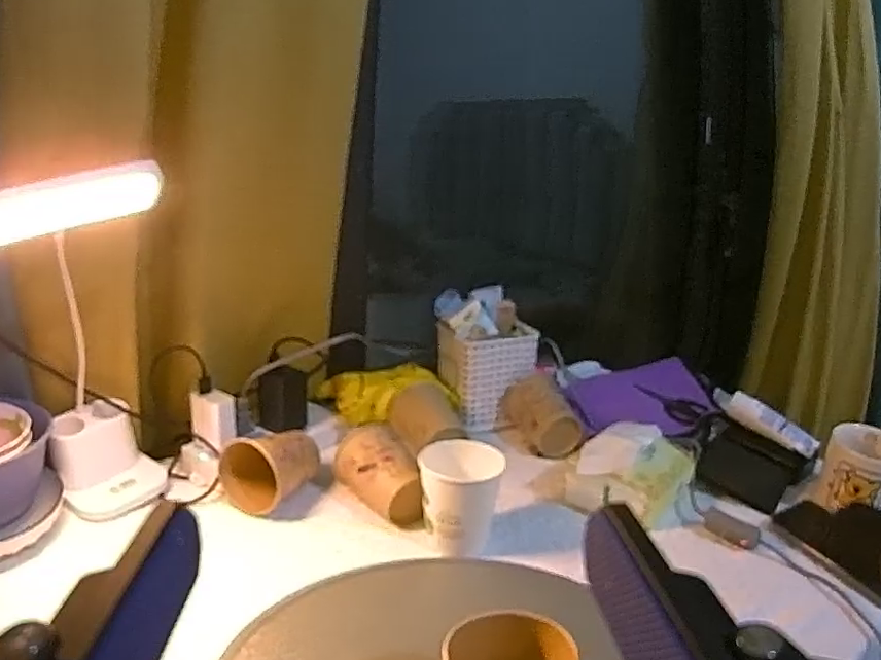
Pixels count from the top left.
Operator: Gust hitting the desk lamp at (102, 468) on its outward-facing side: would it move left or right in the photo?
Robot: right
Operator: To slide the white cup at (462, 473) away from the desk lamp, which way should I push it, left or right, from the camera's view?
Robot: right
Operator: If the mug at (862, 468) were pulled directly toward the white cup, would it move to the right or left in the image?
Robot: left
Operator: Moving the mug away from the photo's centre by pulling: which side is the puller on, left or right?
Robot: right
